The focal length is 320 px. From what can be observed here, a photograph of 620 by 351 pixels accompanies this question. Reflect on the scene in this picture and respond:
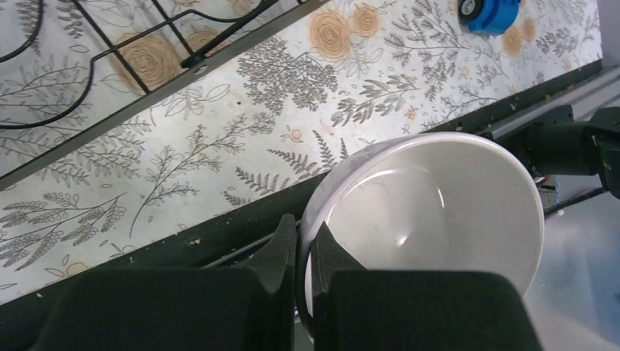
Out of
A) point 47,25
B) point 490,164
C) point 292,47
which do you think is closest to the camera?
point 490,164

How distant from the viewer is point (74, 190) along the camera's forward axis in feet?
0.622

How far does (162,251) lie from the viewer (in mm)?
216

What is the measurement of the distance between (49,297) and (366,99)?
0.272 meters

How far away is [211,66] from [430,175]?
166 millimetres

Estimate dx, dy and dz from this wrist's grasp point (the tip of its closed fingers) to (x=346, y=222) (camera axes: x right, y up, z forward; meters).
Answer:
(0.020, -0.004, 0.012)

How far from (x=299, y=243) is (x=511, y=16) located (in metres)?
0.359

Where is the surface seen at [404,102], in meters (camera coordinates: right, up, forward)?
(0.091, 0.075, 0.307)

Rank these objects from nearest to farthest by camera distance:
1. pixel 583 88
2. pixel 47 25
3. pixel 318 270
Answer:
1. pixel 318 270
2. pixel 47 25
3. pixel 583 88

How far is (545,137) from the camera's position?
0.367 meters

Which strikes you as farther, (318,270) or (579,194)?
(579,194)

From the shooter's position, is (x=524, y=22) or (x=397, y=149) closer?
(x=397, y=149)

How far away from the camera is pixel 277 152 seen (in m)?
0.249

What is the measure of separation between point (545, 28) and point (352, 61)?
0.320 m

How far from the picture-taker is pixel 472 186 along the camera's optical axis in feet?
0.488

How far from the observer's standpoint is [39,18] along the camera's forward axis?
179 mm

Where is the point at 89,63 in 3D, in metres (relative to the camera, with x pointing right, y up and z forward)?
(-0.136, 0.071, 0.190)

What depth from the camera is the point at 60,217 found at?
187 mm

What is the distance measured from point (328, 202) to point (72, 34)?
19.3 cm

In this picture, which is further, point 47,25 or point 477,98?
point 477,98

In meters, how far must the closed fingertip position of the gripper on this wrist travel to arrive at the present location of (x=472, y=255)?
0.090

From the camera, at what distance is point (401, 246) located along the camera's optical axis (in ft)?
0.568

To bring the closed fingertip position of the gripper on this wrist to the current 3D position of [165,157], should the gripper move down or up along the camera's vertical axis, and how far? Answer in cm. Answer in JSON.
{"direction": "up", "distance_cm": 3.3}

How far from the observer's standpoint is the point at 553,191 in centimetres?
43.4

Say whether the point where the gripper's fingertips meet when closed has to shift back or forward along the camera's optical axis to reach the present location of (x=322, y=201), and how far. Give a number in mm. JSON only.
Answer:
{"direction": "back", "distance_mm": 40}

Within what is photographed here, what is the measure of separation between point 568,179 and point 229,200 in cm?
48.5

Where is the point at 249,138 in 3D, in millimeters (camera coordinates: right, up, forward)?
(-47, 31, 238)
